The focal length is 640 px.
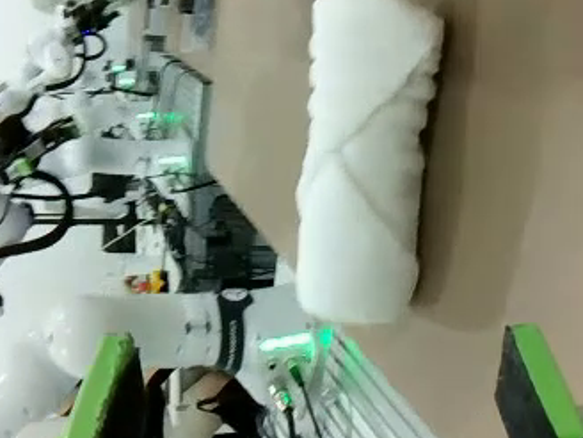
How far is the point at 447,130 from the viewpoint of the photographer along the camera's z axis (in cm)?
40.2

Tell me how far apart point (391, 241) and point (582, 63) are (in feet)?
0.54

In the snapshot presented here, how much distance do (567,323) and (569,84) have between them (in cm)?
12.0

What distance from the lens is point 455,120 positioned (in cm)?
39.1

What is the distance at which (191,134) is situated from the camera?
6.515 ft

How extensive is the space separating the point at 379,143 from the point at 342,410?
58.6 cm

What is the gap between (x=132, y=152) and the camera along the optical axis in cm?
192.1

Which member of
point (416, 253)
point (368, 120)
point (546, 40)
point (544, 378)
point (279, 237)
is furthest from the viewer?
point (279, 237)

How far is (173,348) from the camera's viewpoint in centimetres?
87.0

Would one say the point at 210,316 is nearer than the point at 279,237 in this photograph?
No

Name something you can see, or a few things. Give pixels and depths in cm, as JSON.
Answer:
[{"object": "white towel", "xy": [372, 152], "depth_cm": 38.2}]

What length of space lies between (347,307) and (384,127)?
11.6 cm

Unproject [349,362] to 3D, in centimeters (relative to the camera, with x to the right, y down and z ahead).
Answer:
(7.7, 19.6, 86.1)

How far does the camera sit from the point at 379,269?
0.40 metres

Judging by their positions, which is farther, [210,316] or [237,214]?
[237,214]

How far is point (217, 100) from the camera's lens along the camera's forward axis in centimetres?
98.9

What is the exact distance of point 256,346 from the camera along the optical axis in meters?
0.93

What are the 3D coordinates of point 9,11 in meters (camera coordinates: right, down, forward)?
(-2.063, -1.463, 4.196)
